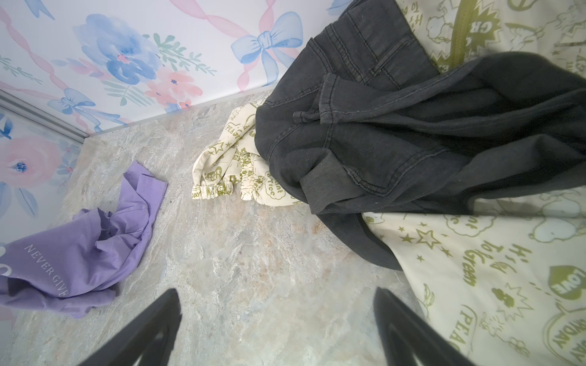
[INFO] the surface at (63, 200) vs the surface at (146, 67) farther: the surface at (63, 200)
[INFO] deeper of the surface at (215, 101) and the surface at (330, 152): the surface at (215, 101)
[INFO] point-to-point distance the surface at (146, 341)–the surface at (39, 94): 78.0 centimetres
